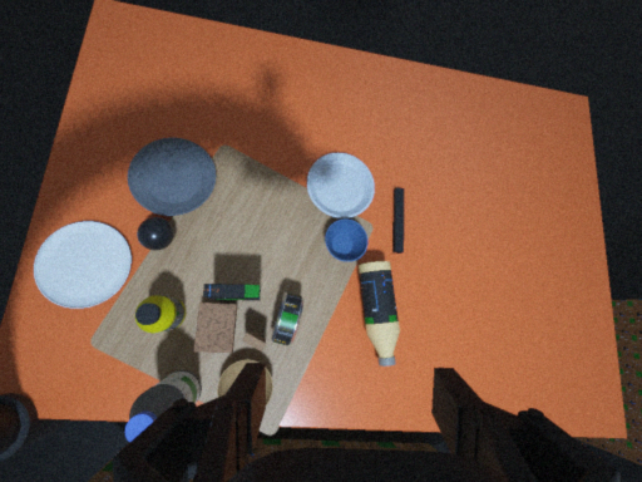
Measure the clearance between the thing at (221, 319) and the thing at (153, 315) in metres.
0.024
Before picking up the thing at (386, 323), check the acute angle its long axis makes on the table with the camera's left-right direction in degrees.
84
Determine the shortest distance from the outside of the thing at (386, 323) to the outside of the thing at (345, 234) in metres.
0.011
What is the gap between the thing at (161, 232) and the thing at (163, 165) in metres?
0.011
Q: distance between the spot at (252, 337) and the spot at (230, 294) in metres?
0.079
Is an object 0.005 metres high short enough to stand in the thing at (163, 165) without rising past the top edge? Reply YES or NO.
YES
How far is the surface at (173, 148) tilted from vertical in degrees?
67
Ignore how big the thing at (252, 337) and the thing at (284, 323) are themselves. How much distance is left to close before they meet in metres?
0.009
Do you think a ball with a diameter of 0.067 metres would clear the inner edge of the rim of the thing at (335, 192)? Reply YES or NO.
YES
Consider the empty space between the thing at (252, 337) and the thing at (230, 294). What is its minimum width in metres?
0.051
